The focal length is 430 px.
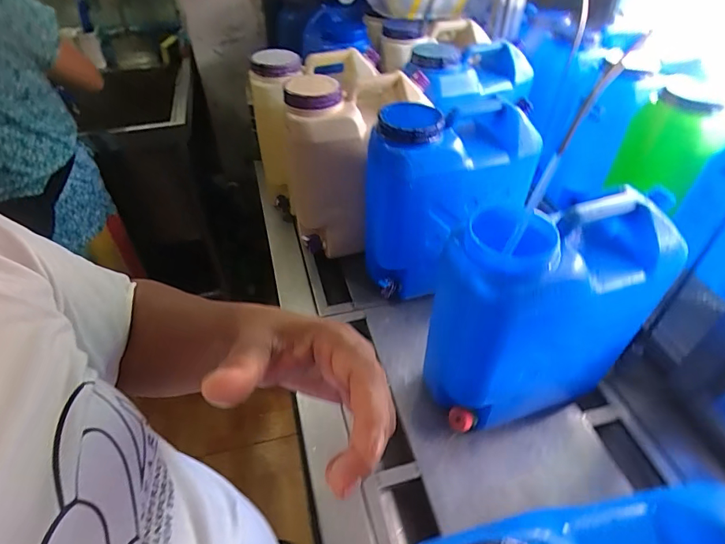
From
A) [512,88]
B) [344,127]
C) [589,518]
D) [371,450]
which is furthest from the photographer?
[512,88]

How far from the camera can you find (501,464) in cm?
79.9

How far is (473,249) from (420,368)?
42.0 centimetres

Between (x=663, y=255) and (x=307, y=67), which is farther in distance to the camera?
(x=307, y=67)

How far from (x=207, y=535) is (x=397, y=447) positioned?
1.893 feet

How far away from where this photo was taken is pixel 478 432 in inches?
32.31

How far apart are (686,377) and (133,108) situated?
1.762 metres

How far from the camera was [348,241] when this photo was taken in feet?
3.595

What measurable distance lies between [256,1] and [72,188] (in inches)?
41.55

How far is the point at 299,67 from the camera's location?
1.093 meters

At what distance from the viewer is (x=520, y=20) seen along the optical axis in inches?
57.06

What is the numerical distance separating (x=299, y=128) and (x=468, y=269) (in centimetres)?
50.5

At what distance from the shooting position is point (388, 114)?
801 mm

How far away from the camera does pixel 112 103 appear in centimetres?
153.5

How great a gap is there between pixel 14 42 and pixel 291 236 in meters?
0.755

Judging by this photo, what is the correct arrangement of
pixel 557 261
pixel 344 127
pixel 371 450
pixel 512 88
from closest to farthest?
pixel 371 450 → pixel 557 261 → pixel 344 127 → pixel 512 88

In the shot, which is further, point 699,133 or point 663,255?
point 699,133

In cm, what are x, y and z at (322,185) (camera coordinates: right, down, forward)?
(-9.0, -19.8, 98.7)

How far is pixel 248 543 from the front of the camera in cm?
35.5

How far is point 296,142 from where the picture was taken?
0.929 meters

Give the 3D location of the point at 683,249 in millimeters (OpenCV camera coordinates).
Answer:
(462, -33, 625)

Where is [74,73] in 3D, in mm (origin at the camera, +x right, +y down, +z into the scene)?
(-786, -542, 1185)

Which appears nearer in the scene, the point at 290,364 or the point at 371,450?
the point at 371,450
